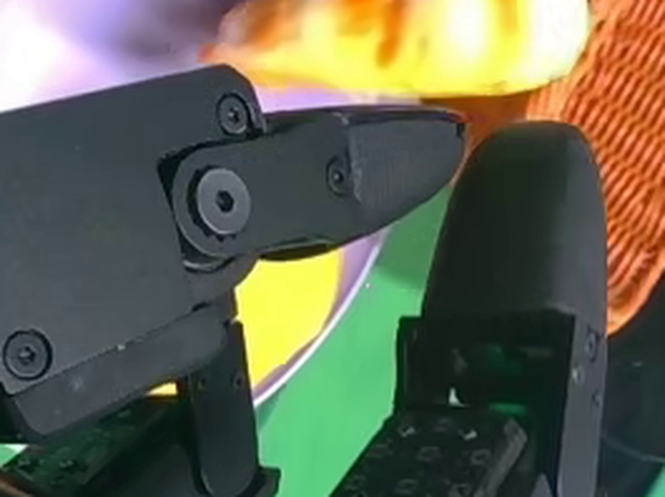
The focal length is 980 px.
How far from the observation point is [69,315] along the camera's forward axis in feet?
0.336

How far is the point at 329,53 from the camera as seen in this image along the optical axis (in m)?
0.259

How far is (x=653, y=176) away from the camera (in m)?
0.479

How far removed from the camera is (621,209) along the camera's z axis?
479 millimetres

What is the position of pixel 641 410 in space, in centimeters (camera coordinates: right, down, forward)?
(27.6, 14.4, 84.3)

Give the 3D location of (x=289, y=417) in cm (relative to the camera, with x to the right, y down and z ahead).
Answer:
(-1.8, 7.5, 43.2)

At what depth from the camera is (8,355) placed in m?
0.098

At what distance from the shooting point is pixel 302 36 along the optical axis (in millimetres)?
258

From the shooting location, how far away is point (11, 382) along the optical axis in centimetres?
9.9

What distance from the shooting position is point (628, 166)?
481 millimetres

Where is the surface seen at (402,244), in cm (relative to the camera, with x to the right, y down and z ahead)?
(3.3, -0.1, 44.8)

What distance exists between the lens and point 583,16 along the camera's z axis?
26.6cm
